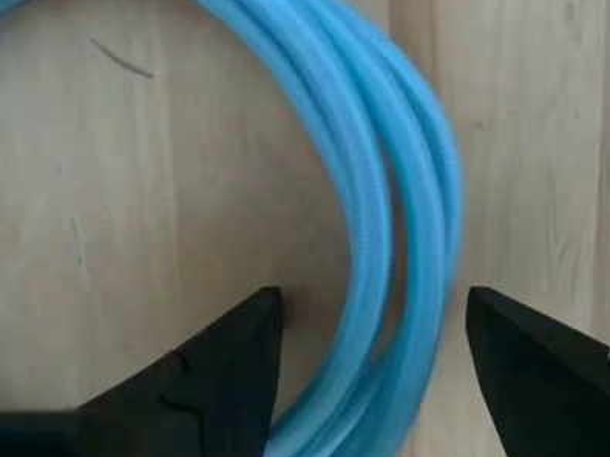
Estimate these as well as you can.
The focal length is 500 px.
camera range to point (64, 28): 10.1 centimetres
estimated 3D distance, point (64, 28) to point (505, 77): 9.3 centimetres
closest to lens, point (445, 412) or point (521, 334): point (521, 334)
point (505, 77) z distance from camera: 10.6 centimetres
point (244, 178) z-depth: 10.8 centimetres
